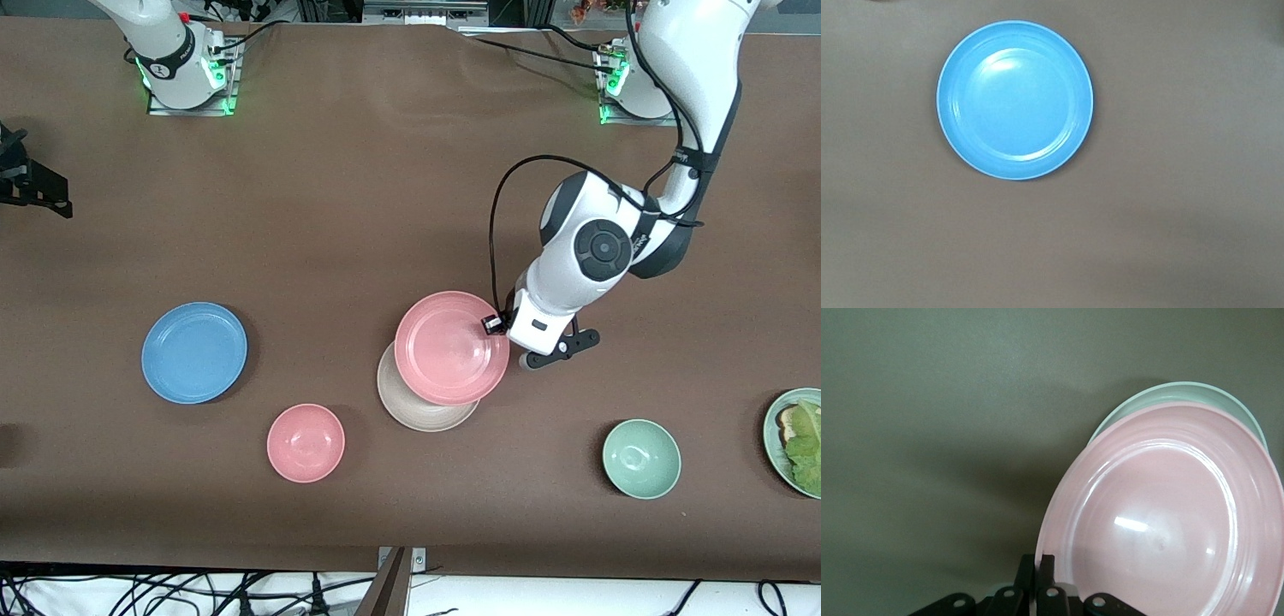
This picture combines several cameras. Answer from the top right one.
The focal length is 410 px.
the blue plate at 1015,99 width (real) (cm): 20
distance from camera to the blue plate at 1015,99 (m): 0.54
